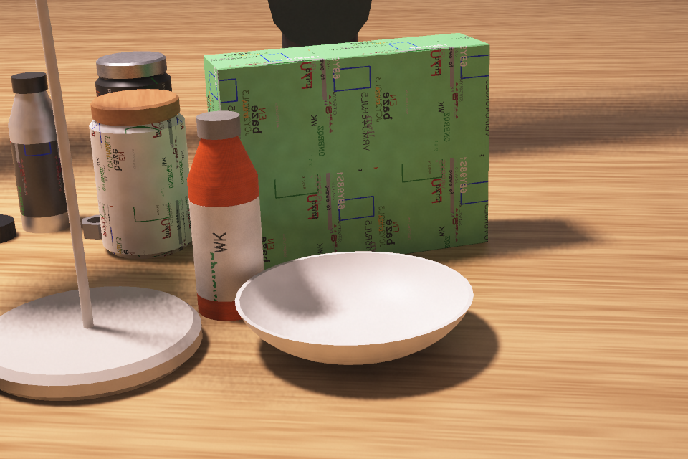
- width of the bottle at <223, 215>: 49 mm
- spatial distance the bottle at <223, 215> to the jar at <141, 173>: 148 mm
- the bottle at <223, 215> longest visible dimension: 148 mm
